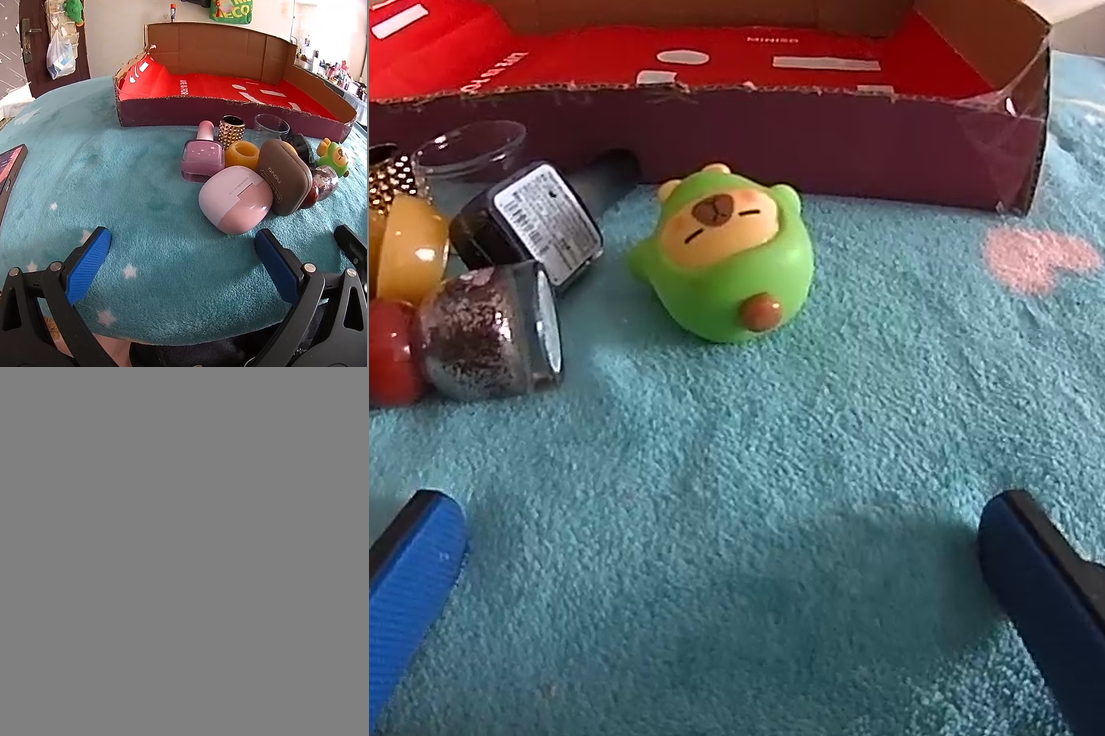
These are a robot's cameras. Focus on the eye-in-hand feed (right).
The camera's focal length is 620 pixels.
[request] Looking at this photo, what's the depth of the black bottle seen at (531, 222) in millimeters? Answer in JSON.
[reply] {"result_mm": 158}
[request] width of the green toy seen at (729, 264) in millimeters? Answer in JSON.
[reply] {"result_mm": 41}
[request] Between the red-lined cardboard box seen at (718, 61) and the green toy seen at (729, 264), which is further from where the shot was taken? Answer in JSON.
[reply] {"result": "red-lined cardboard box"}
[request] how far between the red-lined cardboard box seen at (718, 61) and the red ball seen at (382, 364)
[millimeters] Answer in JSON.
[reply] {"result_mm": 296}
